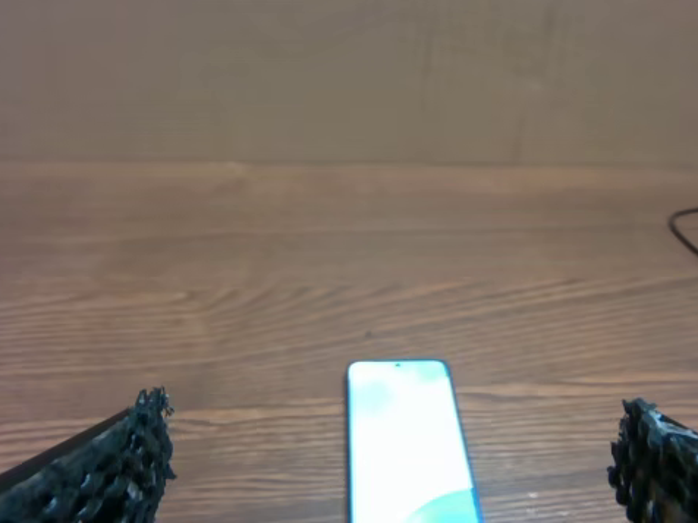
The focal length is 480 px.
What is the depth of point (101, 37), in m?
0.503
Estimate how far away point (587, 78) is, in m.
0.628
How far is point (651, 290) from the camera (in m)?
0.471
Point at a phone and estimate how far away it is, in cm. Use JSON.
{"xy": [412, 484], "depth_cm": 28.7}
